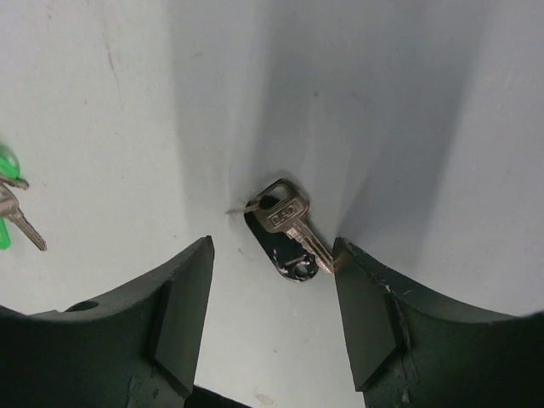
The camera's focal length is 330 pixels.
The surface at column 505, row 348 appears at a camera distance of 0.043 m.
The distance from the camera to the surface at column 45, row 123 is 0.182 m.
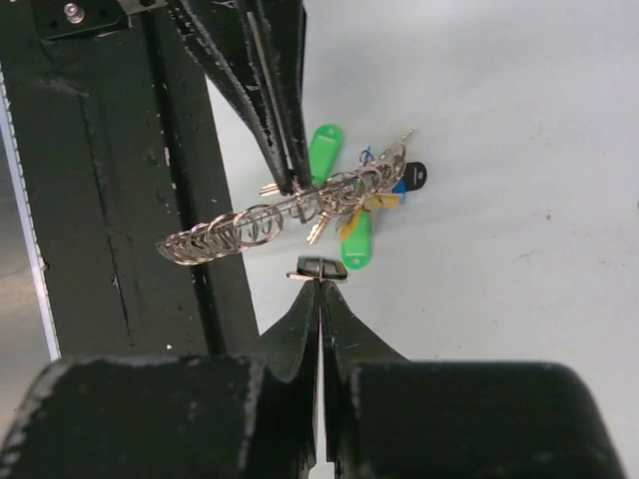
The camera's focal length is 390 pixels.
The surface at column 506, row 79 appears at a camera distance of 0.311 m.
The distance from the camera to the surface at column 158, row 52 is 0.319 m.
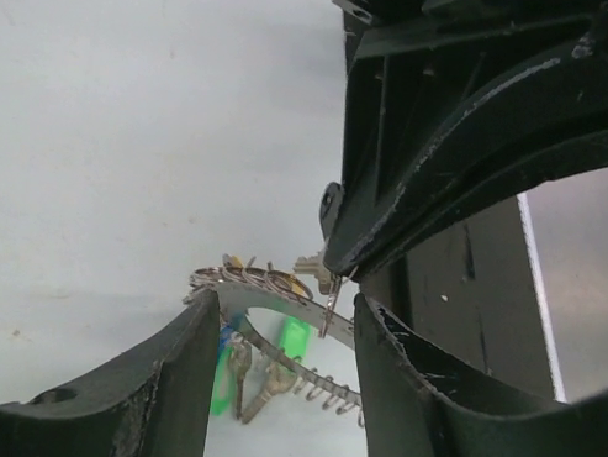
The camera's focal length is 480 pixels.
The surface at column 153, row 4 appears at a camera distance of 0.452 m.
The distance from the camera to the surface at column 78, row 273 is 0.343 m.
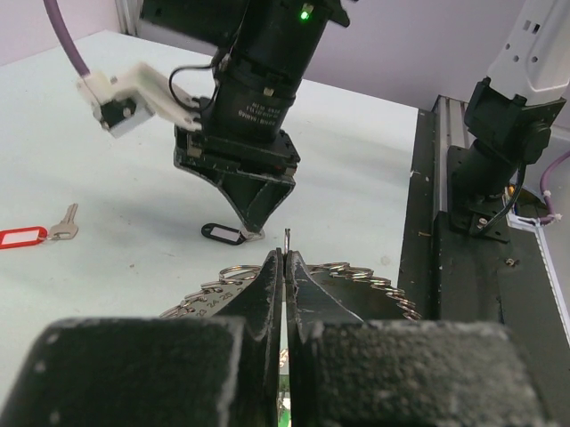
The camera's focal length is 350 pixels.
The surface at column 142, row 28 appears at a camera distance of 0.822 m.
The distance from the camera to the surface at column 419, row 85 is 0.716 m.
